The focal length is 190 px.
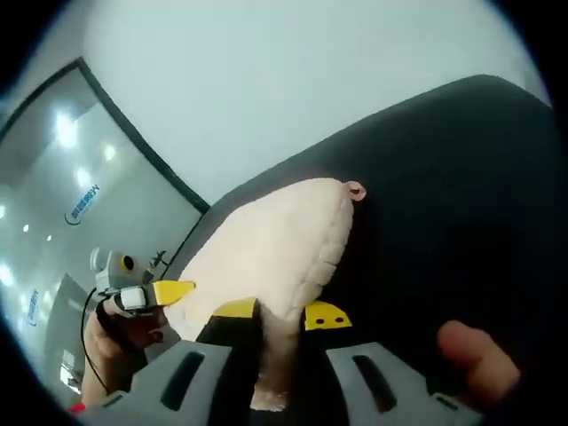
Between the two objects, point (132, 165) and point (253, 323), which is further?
point (132, 165)

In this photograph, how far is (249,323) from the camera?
0.258ft

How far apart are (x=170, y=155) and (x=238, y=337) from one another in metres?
0.91

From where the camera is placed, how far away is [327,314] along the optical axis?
0.290 feet

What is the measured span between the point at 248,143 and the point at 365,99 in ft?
1.24

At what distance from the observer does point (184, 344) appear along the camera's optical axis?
0.171ft

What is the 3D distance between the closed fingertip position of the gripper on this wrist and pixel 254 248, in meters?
0.04

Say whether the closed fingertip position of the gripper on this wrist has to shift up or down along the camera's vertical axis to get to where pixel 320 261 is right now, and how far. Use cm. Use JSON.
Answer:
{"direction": "up", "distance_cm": 2.5}

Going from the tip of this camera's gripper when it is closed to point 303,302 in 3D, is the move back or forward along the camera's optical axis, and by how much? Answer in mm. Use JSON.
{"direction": "back", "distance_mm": 28}

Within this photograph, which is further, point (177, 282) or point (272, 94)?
point (272, 94)

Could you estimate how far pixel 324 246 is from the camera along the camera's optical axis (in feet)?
0.38

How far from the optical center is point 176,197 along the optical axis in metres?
0.86

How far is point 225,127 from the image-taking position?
1.799 feet

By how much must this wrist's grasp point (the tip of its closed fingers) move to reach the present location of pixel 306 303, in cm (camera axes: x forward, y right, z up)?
(-2.7, 0.2, 0.2)

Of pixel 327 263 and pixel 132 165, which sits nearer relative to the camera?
pixel 327 263

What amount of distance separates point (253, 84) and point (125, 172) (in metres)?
0.75

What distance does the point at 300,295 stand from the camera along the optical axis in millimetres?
101

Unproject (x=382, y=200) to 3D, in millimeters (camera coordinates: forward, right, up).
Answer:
(185, 108, 14)

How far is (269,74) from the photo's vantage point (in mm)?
375

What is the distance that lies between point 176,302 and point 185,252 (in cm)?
57.2

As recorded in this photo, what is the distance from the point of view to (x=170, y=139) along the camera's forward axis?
0.66 m

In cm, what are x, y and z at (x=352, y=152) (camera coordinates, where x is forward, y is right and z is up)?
(30.8, 12.4, 10.8)

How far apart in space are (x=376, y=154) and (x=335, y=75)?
24.0cm

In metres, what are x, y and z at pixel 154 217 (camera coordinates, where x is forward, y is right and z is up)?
(0.757, -0.622, -0.025)

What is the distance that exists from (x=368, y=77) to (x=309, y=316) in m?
0.45

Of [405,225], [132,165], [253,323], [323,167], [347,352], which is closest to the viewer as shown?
[347,352]

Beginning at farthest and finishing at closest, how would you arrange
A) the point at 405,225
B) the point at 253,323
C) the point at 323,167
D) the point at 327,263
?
the point at 323,167 > the point at 405,225 > the point at 327,263 > the point at 253,323
